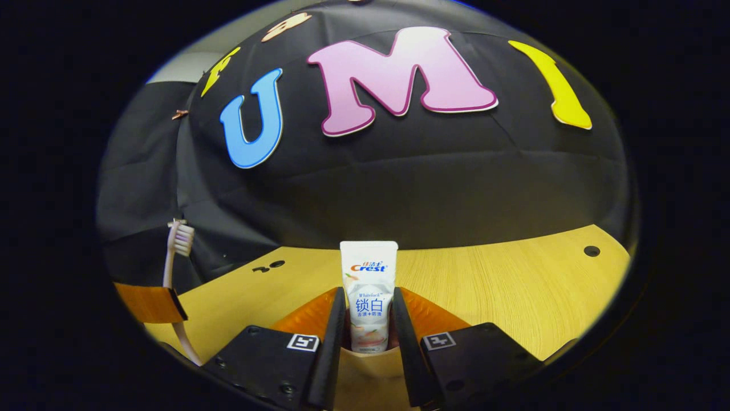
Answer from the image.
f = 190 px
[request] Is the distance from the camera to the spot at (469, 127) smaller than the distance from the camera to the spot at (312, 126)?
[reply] yes
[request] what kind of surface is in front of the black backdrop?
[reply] a light wood-look tabletop
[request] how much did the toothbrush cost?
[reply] can't tell from the photo
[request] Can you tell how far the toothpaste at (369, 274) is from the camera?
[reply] 13.1 centimetres
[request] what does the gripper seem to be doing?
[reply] it seems to be gripping a tube of crest toothpaste, maybe to pick it up or put it down.
